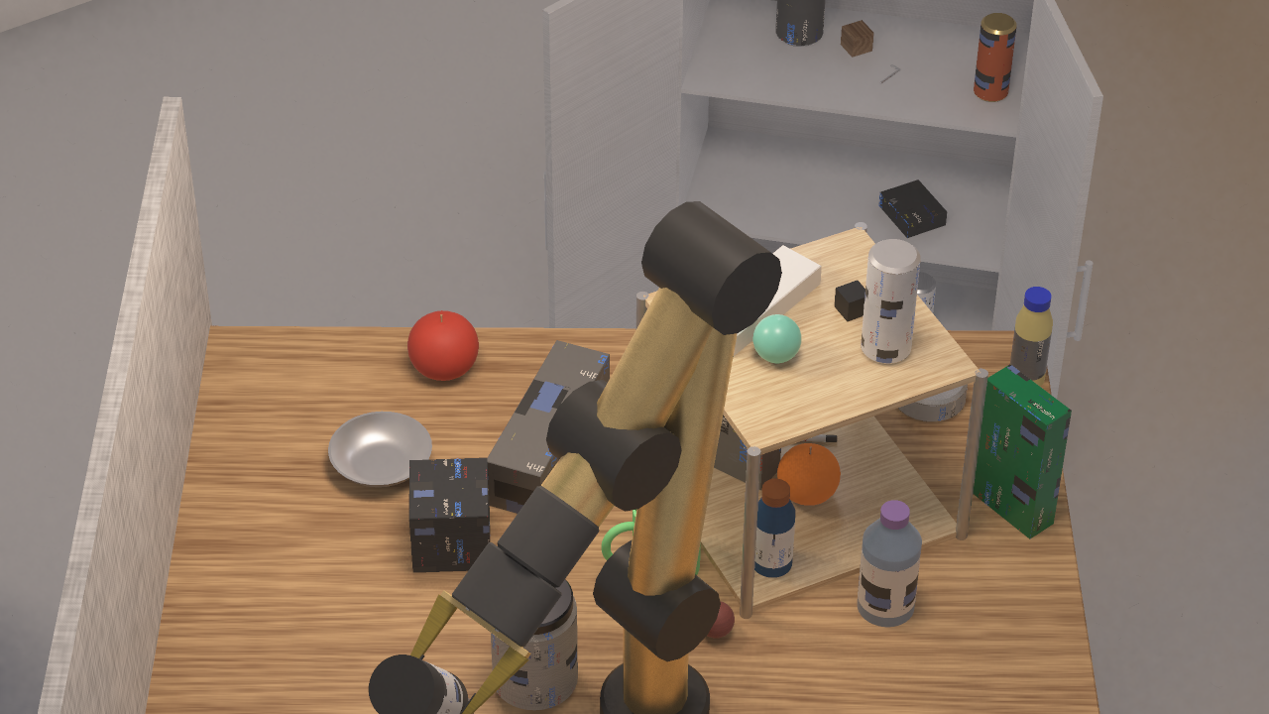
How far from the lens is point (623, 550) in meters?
2.738

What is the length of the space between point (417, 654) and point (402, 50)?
2.764 meters

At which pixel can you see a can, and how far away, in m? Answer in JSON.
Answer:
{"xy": [890, 300], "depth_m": 2.834}

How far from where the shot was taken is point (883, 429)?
316.9cm

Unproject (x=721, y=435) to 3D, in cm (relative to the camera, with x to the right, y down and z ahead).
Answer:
(9.6, 8.8, 308.1)

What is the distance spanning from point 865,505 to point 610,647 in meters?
0.346

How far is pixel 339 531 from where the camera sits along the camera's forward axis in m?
3.062

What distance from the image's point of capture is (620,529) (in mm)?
2961

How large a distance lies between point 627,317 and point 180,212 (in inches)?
57.31

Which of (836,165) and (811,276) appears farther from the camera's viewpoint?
(836,165)

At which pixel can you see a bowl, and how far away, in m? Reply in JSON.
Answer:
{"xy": [379, 448], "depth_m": 3.150}

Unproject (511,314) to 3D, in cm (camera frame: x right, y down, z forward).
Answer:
(-20.7, -7.1, 466.2)

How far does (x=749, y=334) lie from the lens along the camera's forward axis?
2.912 meters

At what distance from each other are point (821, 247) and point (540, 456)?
0.384 m

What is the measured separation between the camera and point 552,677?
9.329 feet

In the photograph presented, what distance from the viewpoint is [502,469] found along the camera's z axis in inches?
119.76

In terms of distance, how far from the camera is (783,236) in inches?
172.73

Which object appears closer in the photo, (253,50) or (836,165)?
(836,165)

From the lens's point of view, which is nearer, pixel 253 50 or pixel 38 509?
pixel 38 509
